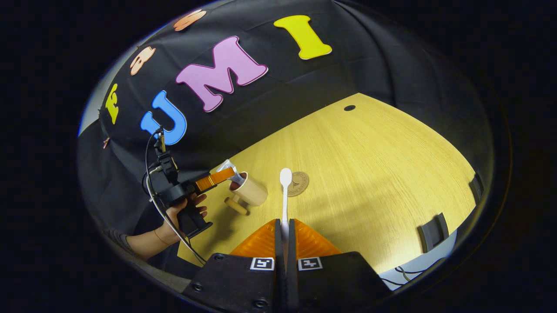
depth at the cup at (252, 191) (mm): 378
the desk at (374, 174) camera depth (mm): 256
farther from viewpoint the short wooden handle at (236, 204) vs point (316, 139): point (316, 139)
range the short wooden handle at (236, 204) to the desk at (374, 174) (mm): 363
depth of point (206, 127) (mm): 657
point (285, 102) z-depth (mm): 623
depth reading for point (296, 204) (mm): 332
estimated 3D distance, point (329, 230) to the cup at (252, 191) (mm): 236
